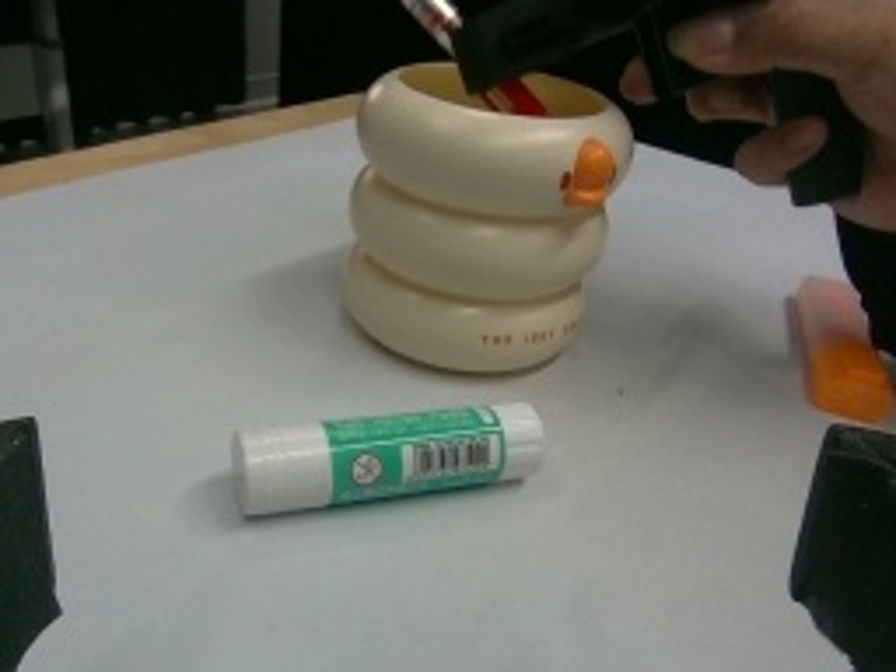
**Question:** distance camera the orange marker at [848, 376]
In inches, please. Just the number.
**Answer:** 11.9

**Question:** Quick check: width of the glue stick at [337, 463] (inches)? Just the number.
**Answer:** 1.0

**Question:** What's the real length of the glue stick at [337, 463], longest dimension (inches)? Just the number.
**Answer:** 3.7

